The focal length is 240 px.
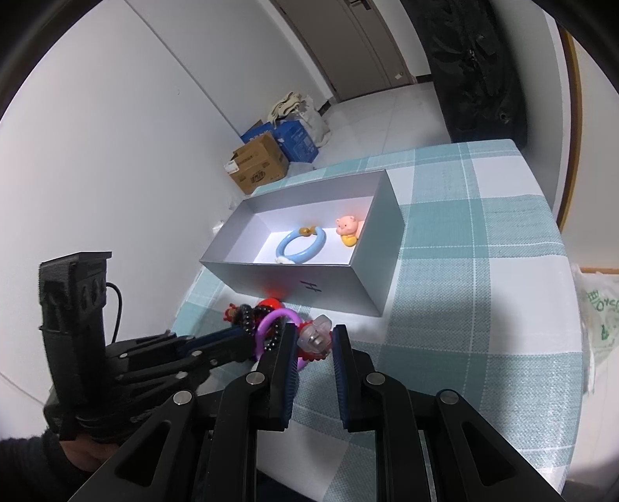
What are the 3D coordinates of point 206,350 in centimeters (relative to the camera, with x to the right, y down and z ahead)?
(-7.2, 6.8, 14.6)

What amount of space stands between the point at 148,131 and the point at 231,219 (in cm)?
104.5

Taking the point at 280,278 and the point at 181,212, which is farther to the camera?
the point at 181,212

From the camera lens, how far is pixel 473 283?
5.63 inches

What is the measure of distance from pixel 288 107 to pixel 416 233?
1.43m

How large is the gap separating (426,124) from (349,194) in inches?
52.71

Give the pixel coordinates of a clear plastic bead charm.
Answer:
(315,336)

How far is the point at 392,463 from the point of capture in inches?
1.49

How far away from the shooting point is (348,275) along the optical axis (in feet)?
0.45

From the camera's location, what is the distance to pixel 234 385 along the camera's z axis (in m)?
0.07

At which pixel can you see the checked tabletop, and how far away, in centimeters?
[466,310], 13.4 centimeters

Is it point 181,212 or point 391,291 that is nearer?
point 391,291

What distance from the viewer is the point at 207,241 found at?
3.821ft

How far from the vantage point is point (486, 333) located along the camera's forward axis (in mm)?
117

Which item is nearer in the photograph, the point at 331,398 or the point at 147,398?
the point at 147,398

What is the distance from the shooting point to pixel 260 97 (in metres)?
1.47

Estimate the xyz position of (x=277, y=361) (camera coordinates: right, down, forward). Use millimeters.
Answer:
(-13, 42, 86)

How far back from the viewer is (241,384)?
0.232 feet

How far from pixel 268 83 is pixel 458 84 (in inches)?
67.41
